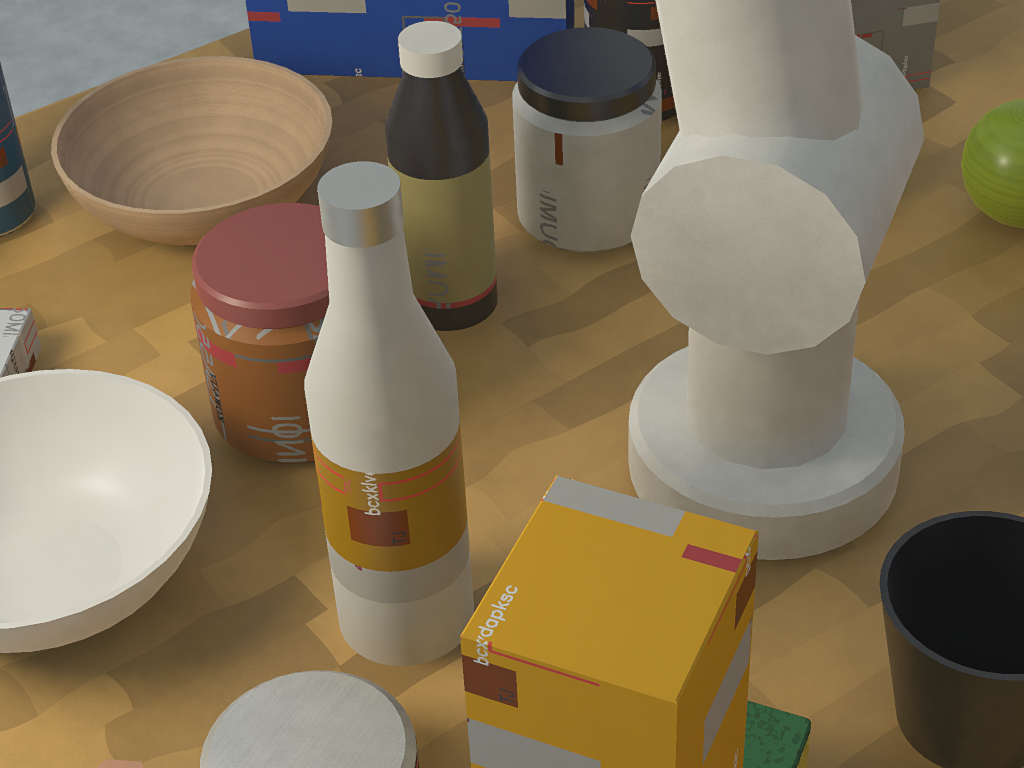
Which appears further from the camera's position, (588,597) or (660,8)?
(660,8)

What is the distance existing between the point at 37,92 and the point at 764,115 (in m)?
2.077

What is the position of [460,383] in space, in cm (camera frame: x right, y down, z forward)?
(-2.6, 0.0, 95.6)

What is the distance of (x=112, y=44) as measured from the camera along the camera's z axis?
2733 millimetres

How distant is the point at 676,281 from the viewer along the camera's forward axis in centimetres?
78.0

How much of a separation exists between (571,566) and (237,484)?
366mm

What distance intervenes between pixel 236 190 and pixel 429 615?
36.9 centimetres

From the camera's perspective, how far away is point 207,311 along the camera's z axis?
2.869ft

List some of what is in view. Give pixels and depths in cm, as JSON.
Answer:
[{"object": "jar", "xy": [585, 136], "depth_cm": 97.6}]

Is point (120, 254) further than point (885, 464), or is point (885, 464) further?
point (120, 254)

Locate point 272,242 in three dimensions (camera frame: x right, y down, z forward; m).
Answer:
(-0.111, -0.066, 0.885)

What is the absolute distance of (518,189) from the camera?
103.3 cm

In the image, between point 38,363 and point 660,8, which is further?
point 38,363

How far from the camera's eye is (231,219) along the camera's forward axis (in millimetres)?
900

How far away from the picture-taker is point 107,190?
107.2 cm

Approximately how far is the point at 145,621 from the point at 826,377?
318 mm

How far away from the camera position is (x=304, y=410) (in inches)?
34.96

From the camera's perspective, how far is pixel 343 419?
730 mm
